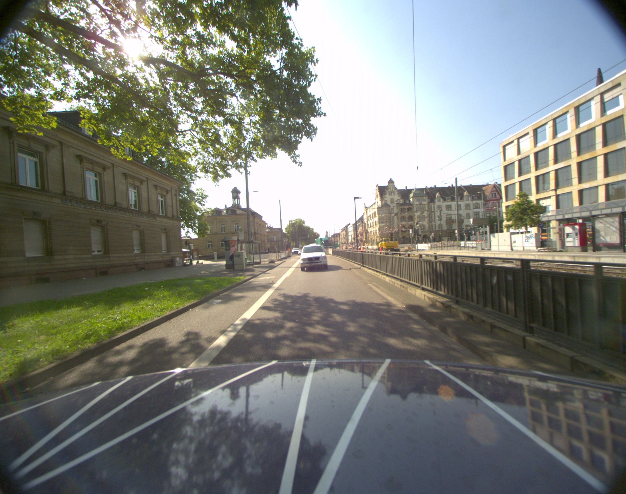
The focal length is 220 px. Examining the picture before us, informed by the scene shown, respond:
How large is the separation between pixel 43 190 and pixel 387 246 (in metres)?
38.2

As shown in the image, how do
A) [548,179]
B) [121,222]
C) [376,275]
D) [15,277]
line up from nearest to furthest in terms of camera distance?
[376,275]
[15,277]
[121,222]
[548,179]

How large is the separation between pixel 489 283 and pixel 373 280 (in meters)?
5.85

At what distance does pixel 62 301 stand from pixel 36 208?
8511 mm

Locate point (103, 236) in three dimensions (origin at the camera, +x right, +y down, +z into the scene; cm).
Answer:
(-1557, -96, 1624)

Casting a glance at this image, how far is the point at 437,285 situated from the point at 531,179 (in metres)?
46.6

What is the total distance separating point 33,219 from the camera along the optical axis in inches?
478

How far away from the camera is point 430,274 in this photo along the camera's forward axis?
508 centimetres

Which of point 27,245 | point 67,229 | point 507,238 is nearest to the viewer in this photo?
point 27,245

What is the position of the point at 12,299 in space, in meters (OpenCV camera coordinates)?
(-12.00, 1.99, 8.75)

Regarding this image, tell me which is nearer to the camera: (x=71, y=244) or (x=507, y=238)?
(x=71, y=244)

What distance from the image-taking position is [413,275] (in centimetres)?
611

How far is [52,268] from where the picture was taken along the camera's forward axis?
12.9 m

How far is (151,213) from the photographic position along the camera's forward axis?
20841mm

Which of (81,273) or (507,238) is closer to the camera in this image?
(81,273)

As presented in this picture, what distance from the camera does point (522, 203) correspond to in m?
30.6

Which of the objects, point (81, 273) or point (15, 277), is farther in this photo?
point (81, 273)

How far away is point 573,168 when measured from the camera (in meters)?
29.9

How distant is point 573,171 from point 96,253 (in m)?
54.1

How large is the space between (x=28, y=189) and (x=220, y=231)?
4126cm

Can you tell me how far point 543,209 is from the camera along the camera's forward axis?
30.0 m

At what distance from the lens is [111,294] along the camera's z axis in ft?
27.8

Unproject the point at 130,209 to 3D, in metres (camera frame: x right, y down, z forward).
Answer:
(-15.88, -3.48, 19.04)
